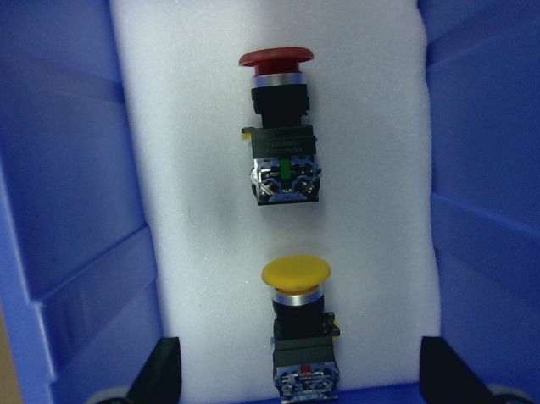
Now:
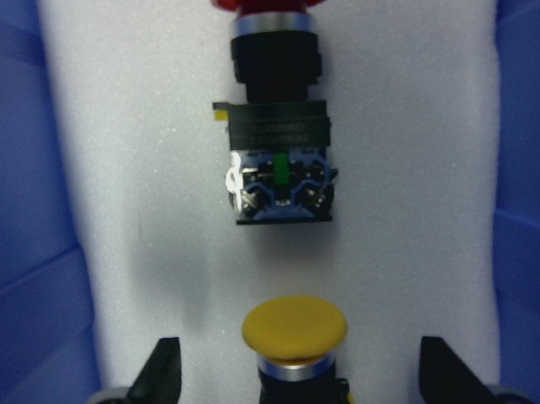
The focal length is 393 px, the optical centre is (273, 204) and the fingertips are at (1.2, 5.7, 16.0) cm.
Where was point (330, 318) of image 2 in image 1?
[319, 266]
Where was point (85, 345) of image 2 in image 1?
[151, 295]
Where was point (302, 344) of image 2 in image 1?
[301, 280]
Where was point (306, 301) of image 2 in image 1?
[304, 257]
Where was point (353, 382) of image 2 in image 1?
[338, 315]
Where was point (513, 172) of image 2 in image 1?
[442, 168]
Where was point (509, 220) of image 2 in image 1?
[440, 201]
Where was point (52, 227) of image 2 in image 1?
[132, 212]
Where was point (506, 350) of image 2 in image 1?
[443, 290]
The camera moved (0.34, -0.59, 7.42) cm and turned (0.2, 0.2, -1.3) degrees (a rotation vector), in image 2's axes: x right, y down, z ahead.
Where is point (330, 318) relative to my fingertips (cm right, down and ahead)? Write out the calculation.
In image 1: (319, 266)
Lens distortion: small
With the camera's turn undone = (319, 266) rotated by (-0.2, -0.2, 1.3) degrees = (316, 268)
Disparity in y = 268 - 318 = -50 px
Pixels from centre = 268 - 204 = 64 px
Depth = (focal length × move down - pixels from centre × move ahead) / disparity = (393 × (-0.59) - 64 × 7.42) / (-50) = (-231.87 - 474.88) / (-50) = -706.75 / (-50) = 14.1 cm
Right of the camera = (x - centre x) × depth / focal length = (330 - 273) × 14.1 / 393 = 2.0 cm
Down from the camera = (y - centre y) × depth / focal length = (318 - 204) × 14.1 / 393 = 4.1 cm
Offset = (right, down, depth) - fingertips = (2.0, 4.1, 14.1) - (1.2, 5.7, 16.0) = (0.8, -1.6, -1.9) cm
Between the fingers? no
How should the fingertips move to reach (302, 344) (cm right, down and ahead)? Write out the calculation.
In image 1: (301, 280)
Lens distortion: small
With the camera's turn undone = (301, 280) rotated by (-0.2, -0.2, 1.3) degrees = (298, 282)
Disparity in y = 282 - 344 = -62 px
Pixels from centre = 282 - 204 = 78 px
Depth = (focal length × move down - pixels from centre × move ahead) / disparity = (393 × (-0.59) - 78 × 7.42) / (-62) = (-231.87 - 578.76) / (-62) = -810.63 / (-62) = 13.1 cm
Right of the camera = (x - centre x) × depth / focal length = (302 - 273) × 13.1 / 393 = 1.0 cm
Down from the camera = (y - centre y) × depth / focal length = (344 - 204) × 13.1 / 393 = 4.7 cm
Offset = (right, down, depth) - fingertips = (1.0, 4.7, 13.1) - (1.2, 5.7, 16.0) = (-0.2, -1.0, -2.9) cm
Between the fingers? maybe
